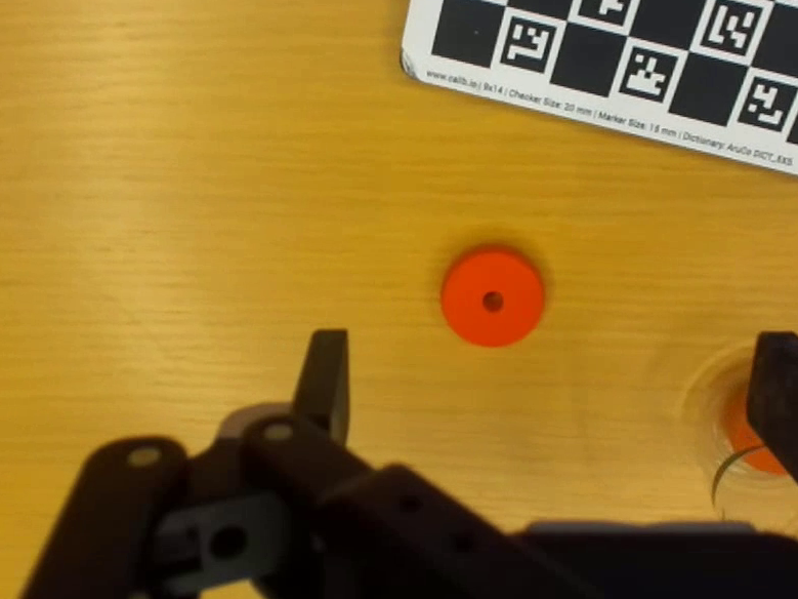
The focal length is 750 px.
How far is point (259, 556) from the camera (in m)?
0.115
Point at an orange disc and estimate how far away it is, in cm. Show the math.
Pixel: (492, 296)
Opposite edges: (442, 296), (544, 296)
Apparent size = 544 − 442 = 102 px
Real size ≈ 3.6 cm
Depth = focal length × real size ÷ apparent size = 750 × 3.6 ÷ 102 = 26.5 cm
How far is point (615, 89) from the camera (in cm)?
24.5
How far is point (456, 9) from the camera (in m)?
0.240
